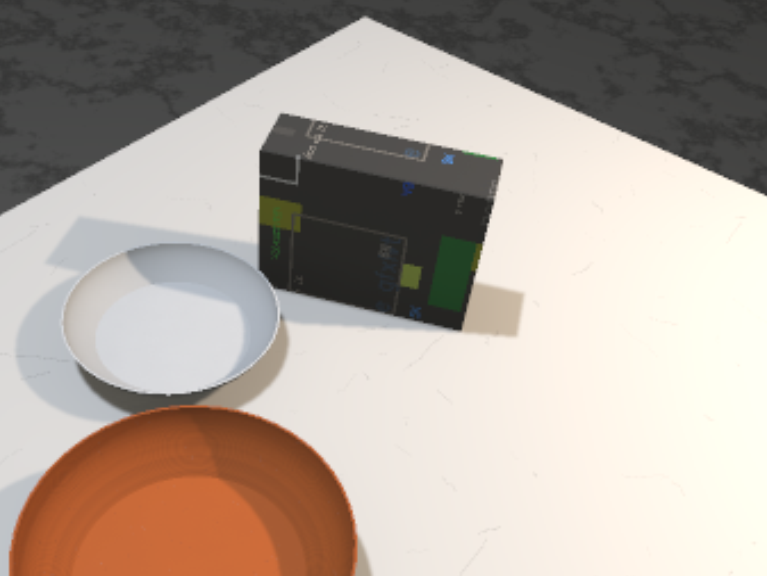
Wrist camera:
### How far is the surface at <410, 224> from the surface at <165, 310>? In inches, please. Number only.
5

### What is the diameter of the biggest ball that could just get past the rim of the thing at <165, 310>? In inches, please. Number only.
4

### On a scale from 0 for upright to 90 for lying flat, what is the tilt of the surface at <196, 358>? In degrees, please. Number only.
90

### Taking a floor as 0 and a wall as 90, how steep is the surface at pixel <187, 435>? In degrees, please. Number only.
57

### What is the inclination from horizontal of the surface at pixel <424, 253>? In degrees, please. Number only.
90

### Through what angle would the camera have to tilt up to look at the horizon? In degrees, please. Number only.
42

